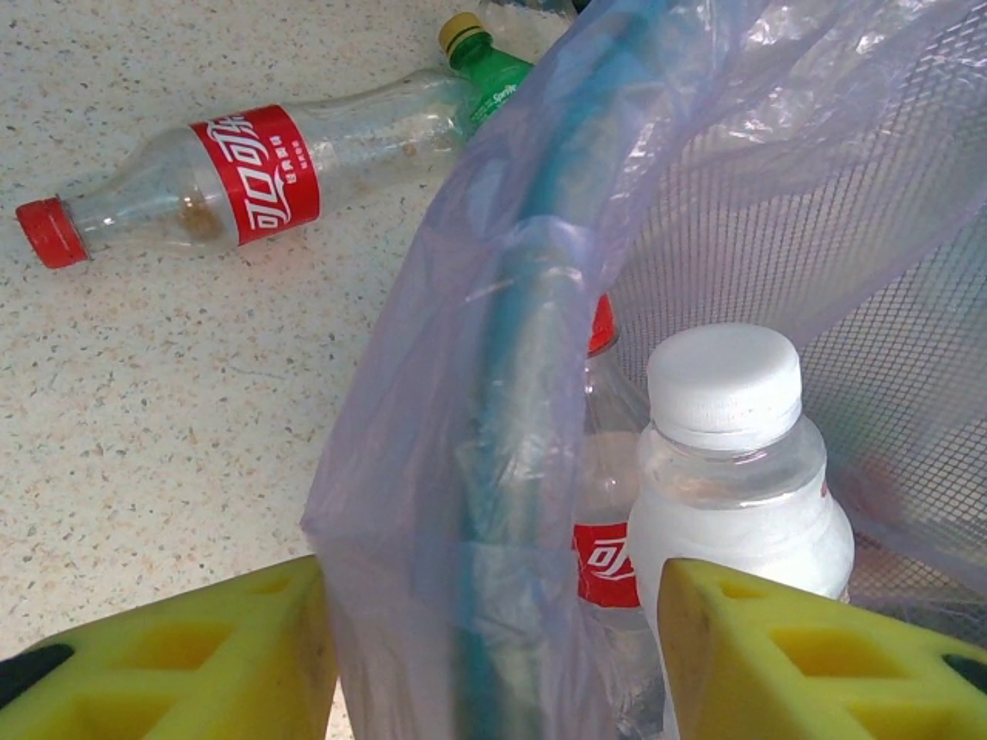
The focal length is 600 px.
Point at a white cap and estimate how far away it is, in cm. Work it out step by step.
Location: (725, 381)
Edges: (648, 386), (801, 386)
Apparent size = 801 - 648 = 153 px
Actual size ≈ 4.0 cm
Distance = focal length * actual size / apparent size = 600 * 4.0 / 153 = 15.7 cm
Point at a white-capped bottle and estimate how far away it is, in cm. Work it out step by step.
Location: (731, 458)
Edges: (640, 490), (824, 450)
Apparent size = sqrt((824 - 640)^2 + (490 - 450)^2) = 188 px
Actual size ≈ 5.3 cm
Distance = focal length * actual size / apparent size = 600 * 5.3 / 188 = 16.9 cm
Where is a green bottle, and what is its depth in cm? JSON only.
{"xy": [488, 68], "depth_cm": 37.5}
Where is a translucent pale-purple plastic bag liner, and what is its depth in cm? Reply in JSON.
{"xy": [725, 150], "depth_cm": 17.9}
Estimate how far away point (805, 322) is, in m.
0.240
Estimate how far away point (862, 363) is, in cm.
24.0
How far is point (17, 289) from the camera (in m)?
0.289
